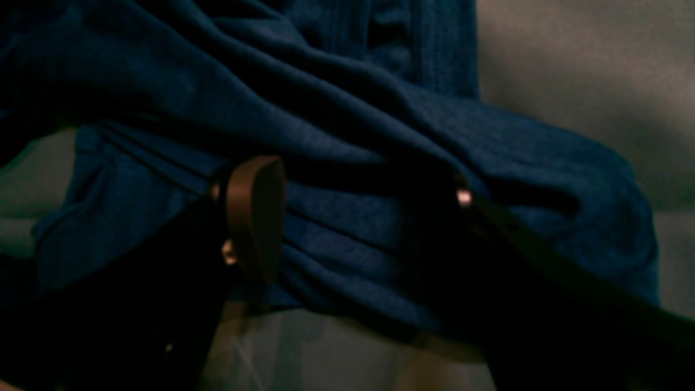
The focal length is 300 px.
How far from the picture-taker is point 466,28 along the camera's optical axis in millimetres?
117

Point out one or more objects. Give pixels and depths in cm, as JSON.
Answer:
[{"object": "t-shirt", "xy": [347, 136], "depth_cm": 10.5}]

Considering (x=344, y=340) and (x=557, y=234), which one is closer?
(x=557, y=234)

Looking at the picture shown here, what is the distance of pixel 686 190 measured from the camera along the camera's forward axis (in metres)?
0.094

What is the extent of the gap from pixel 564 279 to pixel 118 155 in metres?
0.164

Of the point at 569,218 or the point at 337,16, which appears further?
the point at 337,16

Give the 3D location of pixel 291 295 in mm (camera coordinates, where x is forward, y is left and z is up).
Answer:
(128, 25, -43)

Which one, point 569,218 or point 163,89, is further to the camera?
point 163,89

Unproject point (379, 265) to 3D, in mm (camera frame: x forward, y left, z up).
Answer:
(105, -11, -25)

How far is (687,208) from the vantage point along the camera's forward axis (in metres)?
0.094

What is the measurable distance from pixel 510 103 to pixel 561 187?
0.040 m

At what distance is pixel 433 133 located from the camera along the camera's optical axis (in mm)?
96

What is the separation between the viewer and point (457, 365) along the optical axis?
4.30 inches

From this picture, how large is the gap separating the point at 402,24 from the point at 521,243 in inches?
3.84

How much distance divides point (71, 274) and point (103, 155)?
0.052 m

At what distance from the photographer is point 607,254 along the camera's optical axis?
3.55 inches

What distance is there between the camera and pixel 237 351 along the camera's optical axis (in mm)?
137

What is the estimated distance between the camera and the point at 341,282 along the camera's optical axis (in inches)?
4.45
